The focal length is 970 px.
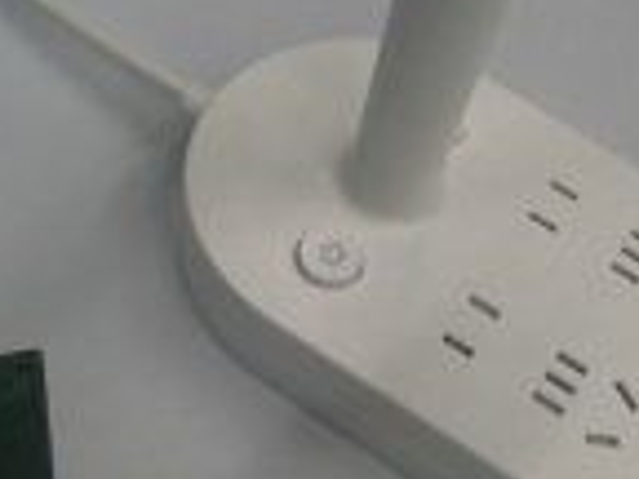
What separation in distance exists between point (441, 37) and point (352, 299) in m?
0.064

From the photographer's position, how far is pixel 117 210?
0.263 m

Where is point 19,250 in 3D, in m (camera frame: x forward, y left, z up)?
(0.252, 0.077, -0.003)

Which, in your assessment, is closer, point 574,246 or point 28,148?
point 574,246

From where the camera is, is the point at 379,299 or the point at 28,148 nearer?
the point at 379,299

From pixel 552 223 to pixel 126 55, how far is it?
125 mm

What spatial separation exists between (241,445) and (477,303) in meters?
0.066

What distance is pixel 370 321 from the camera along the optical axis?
21.9 cm

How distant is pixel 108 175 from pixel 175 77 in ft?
0.106

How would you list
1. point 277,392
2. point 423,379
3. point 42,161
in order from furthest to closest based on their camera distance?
point 42,161 > point 277,392 > point 423,379

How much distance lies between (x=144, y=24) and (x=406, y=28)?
13.4cm

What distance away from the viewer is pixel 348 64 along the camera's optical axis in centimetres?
26.3

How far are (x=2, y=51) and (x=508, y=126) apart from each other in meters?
0.147

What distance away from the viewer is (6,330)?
0.239m

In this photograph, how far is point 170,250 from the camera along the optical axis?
258 mm

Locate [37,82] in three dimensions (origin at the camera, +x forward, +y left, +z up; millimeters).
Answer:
(285, 81, 45)

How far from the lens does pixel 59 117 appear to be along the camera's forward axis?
0.914ft

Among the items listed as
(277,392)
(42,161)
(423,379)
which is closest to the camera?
(423,379)

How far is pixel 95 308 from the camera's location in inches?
9.68

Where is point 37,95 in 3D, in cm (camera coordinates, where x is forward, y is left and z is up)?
(28.2, 8.0, 4.0)

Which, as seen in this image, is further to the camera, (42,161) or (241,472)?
(42,161)

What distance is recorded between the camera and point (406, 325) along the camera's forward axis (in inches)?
8.67

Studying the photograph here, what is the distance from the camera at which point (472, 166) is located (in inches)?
9.81
